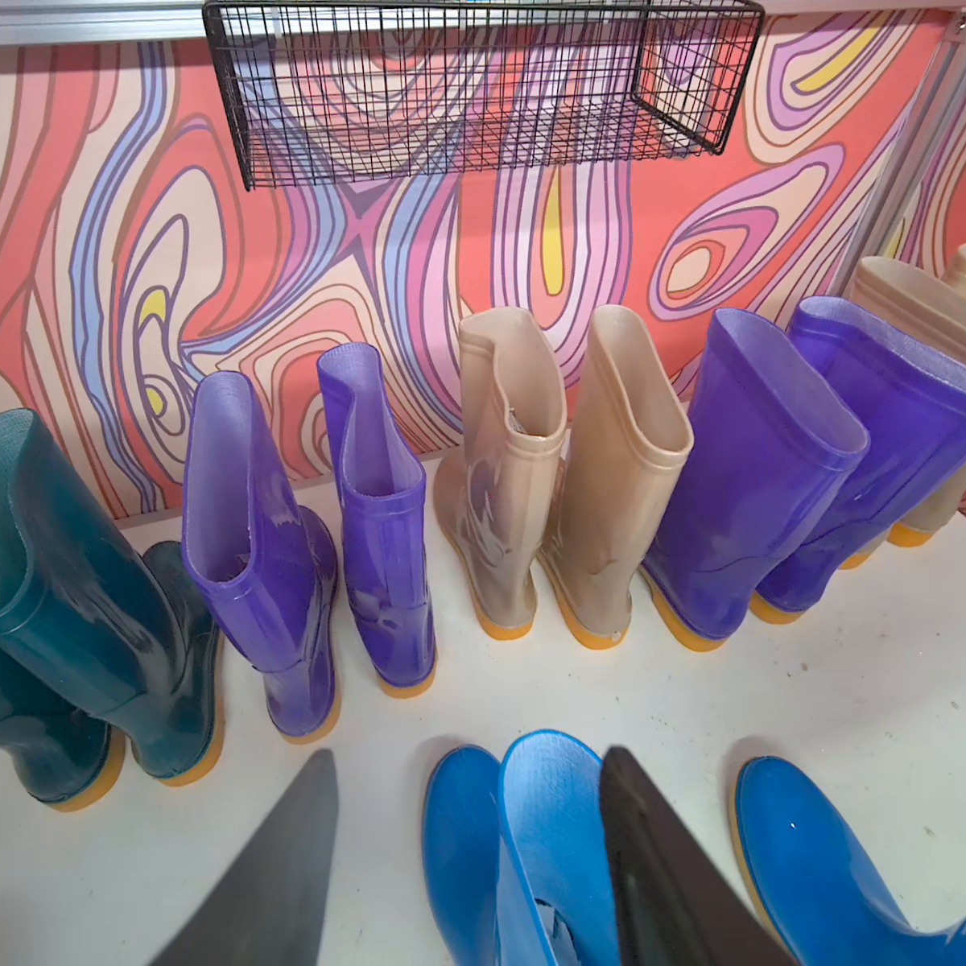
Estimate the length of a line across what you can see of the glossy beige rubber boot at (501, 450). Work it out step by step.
Physical span ≈ 27.7 cm
Endpoints: (475, 608), (524, 311)
Apparent span = sqrt((524 - 475)^2 + (608 - 311)^2) = 301 px
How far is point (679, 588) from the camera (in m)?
0.52
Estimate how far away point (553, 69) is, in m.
0.53
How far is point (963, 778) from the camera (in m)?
0.45
